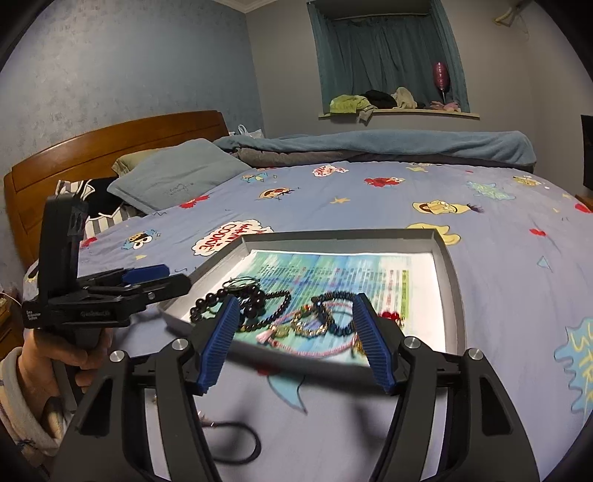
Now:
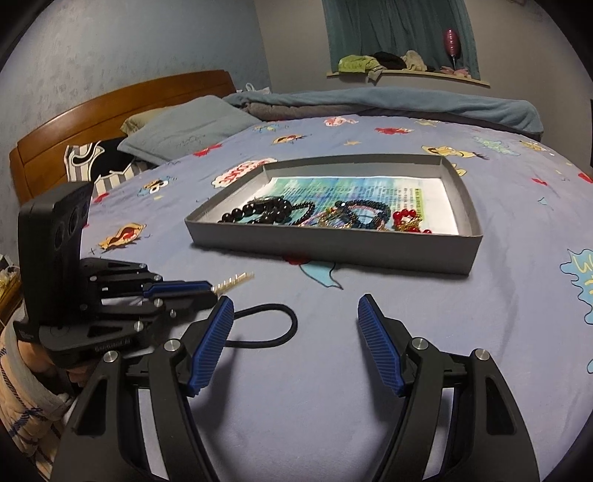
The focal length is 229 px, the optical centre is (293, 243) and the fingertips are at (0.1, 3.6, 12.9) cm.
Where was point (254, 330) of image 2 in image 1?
[218, 445]
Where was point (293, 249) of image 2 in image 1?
[262, 360]
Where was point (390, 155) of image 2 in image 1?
[376, 231]
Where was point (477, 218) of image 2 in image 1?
[464, 327]
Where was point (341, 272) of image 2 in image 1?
[309, 390]
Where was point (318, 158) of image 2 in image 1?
[300, 233]
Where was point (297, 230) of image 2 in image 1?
[266, 351]
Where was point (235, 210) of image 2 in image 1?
[209, 295]
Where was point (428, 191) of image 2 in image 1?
[417, 274]
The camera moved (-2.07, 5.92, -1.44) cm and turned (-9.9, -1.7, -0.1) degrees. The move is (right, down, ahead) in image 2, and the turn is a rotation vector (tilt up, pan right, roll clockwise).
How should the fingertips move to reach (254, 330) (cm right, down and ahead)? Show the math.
In image 1: (218, 445)
Lens distortion: too large to triangulate
Depth by eye ≈ 14.0 cm
Right of the camera ≈ -2.6 cm
Down from the camera ≈ 5.6 cm
Offset = (right, down, depth) - fingertips = (-2.6, 5.6, 14.0) - (0.1, 3.6, 12.9) = (-2.7, 2.0, 1.1) cm
Between the fingers? no
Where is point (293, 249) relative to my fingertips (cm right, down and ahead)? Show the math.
In image 1: (262, 360)
Lens distortion: too large to triangulate
Depth by eye ≈ 19.1 cm
Right of the camera = (x - centre x) × depth / focal length = (293 - 293) × 19.1 / 229 = 0.0 cm
Down from the camera = (y - centre y) × depth / focal length = (249 - 243) × 19.1 / 229 = 0.5 cm
Offset = (right, down, depth) - fingertips = (0.0, 0.5, 19.1) - (0.1, 3.6, 12.9) = (-0.1, -3.1, 6.2) cm
Between the fingers? no
